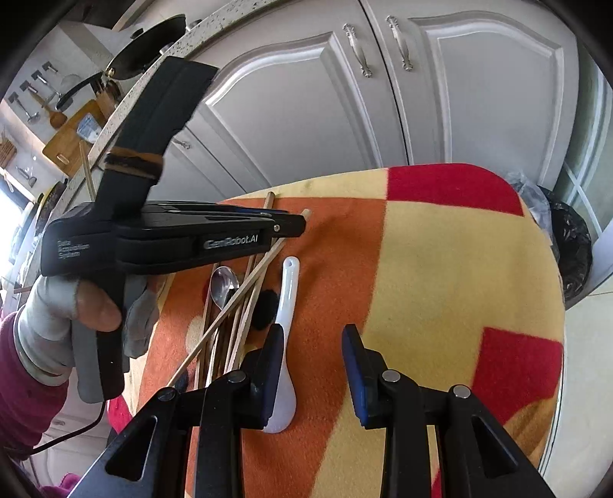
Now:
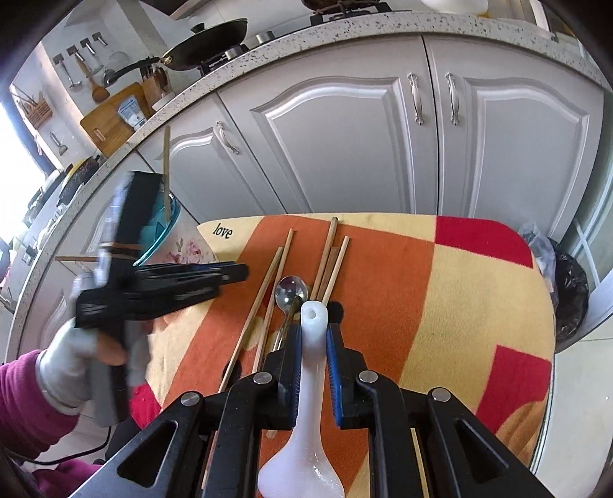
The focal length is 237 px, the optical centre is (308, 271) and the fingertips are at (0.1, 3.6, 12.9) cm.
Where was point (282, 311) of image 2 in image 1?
[218, 307]
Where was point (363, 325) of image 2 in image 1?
[300, 316]
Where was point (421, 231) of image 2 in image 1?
[369, 189]
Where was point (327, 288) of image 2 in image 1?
[260, 274]
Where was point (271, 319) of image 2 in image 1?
[208, 318]
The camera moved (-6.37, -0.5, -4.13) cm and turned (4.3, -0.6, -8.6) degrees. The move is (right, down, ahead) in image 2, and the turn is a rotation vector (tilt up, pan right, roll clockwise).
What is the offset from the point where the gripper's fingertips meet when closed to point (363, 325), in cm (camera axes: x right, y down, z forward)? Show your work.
Match in image 1: (300, 316)
Lens distortion: small
Corrected for the turn = (300, 316) rotated by (-4.3, 0.6, 8.6) degrees = (294, 333)
Parallax in x = 294 − 363 = -69 px
Pixels from centre = 294 − 308 = -14 px
Depth = (focal length × move right − pixels from centre × move ahead) ÷ parallax = (237 × (-6.37) − (-14) × (-4.13)) ÷ (-69) = (-1509.69 − 57.82) ÷ (-69) = -1567.51 ÷ (-69) = 22.7 cm
Right of the camera ≈ 5.4 cm
Down from the camera ≈ 5.4 cm
Offset = (right, down, depth) − fingertips = (5.4, 5.4, 22.7) − (0.1, 3.6, 12.9) = (5.3, 1.8, 9.8) cm
Between the fingers? no
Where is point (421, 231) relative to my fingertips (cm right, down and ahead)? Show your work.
Match in image 1: (369, 189)
Lens distortion: too large to triangulate
Depth ≈ 25.4 cm
Right of the camera ≈ 13.3 cm
Down from the camera ≈ -4.7 cm
Offset = (right, down, depth) − fingertips = (13.3, -4.7, 25.4) − (0.1, 3.6, 12.9) = (13.2, -8.3, 12.5) cm
Between the fingers? no
